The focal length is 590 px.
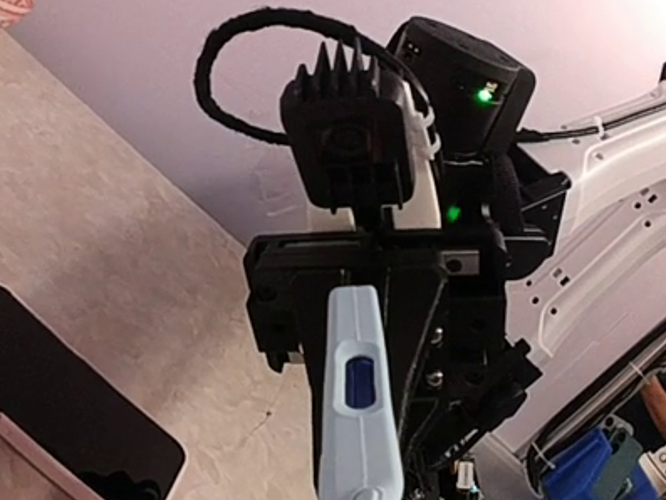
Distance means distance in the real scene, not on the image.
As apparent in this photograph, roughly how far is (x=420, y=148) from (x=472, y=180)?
0.280 ft

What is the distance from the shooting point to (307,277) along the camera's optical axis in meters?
0.21

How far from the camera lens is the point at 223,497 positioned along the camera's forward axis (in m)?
0.32

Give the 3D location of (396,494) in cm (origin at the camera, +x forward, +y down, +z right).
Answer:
(7.6, 3.3, 0.9)

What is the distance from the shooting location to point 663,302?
70.2 cm

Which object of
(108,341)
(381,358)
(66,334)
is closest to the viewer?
(381,358)

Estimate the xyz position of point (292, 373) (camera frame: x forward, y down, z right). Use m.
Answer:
(0.505, 0.106, -0.035)

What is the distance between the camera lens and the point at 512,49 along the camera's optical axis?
644 millimetres

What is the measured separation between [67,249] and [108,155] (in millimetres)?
199

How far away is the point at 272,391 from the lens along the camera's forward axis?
454 millimetres

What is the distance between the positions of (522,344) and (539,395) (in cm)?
31.4

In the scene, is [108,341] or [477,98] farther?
[108,341]

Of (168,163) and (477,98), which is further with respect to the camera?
(168,163)

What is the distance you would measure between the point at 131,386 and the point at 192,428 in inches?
1.80

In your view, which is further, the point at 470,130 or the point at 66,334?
the point at 66,334

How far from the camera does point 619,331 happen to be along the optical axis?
0.72 metres

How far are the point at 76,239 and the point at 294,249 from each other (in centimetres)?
25.4

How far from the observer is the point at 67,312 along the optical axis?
1.117ft

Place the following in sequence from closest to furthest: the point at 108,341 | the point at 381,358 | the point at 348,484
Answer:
the point at 348,484 → the point at 381,358 → the point at 108,341

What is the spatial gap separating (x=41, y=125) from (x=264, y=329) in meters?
0.40

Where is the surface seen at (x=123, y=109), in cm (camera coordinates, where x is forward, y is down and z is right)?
(69.7, -17.8, -26.0)

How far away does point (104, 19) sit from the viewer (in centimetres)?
67.2

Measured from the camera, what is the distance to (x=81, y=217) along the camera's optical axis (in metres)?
0.44
